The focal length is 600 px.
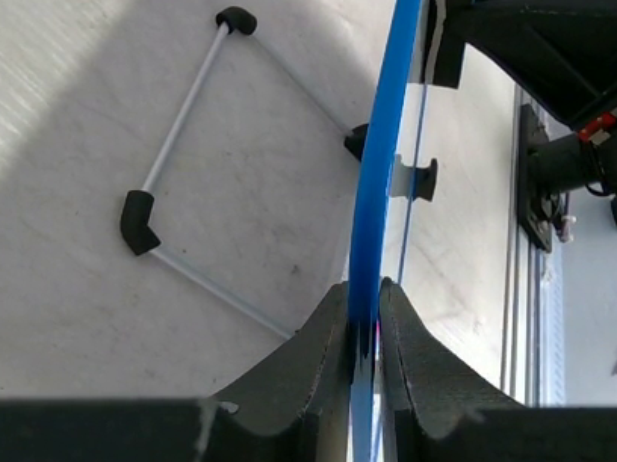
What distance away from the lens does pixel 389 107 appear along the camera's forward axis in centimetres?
11.8

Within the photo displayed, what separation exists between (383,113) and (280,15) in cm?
26.5

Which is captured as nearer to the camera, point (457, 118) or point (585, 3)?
point (585, 3)

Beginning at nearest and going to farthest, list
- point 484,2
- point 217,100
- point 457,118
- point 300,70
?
1. point 484,2
2. point 217,100
3. point 300,70
4. point 457,118

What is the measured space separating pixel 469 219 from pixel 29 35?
369 mm

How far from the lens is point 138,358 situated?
9.03 inches

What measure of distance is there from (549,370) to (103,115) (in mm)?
479

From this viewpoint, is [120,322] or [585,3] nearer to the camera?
[120,322]

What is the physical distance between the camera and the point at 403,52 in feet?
0.405

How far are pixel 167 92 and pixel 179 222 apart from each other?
0.198 feet

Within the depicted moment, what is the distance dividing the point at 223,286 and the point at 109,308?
5.7 centimetres

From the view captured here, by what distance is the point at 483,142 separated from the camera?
1.888ft

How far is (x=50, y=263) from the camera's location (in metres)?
0.213

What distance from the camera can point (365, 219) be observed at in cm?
11.7

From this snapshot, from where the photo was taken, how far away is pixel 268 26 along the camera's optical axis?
0.346 metres

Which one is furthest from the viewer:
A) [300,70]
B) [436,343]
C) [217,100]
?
[300,70]

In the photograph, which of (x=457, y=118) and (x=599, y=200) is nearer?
(x=457, y=118)

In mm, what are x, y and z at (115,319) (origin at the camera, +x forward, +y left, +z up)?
(226, 70, -32)

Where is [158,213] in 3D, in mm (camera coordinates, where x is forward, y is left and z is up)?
(253, 62, 7)

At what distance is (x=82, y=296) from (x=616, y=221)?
0.968m

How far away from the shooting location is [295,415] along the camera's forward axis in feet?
0.233

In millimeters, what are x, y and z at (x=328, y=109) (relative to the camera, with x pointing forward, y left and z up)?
(372, -13, 76)

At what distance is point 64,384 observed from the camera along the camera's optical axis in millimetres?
206
